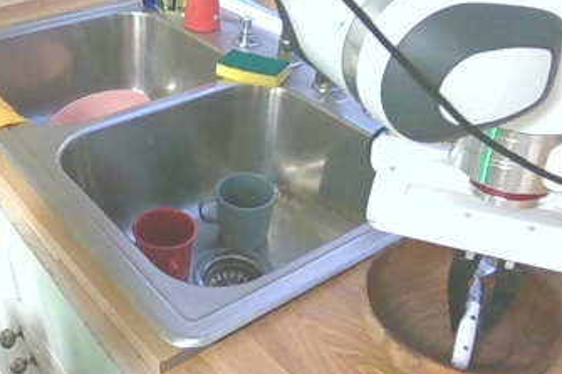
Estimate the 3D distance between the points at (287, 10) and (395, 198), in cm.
17.2
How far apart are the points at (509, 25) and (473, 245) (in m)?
0.209
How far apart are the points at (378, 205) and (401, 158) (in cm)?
4.8
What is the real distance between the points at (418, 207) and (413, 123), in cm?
15.5
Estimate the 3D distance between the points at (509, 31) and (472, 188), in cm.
16.2
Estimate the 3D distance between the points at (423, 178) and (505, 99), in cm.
13.6
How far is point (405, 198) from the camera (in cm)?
51.7
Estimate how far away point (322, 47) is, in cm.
43.2
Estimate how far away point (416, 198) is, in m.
0.512
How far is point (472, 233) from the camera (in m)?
0.505
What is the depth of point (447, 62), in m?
0.351
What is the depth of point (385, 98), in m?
0.374
